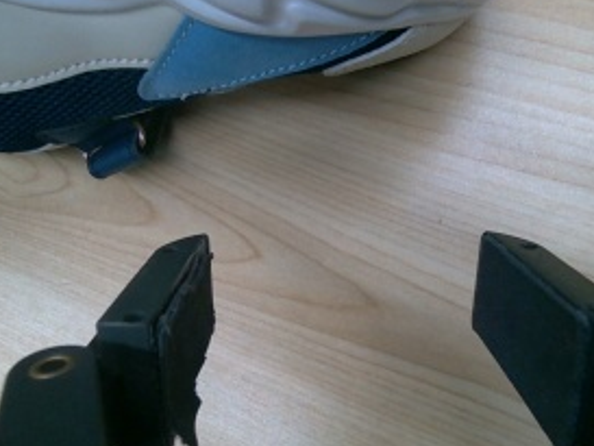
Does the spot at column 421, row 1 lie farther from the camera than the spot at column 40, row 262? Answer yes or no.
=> no
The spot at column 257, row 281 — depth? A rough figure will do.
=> 151 millimetres
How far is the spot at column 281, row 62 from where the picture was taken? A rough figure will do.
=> 123 millimetres
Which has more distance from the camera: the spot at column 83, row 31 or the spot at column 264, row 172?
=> the spot at column 264, row 172
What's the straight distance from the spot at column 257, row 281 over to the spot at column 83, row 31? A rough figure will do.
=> 84 millimetres
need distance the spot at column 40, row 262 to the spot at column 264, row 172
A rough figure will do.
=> 85 millimetres
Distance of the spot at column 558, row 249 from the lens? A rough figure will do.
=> 138 millimetres
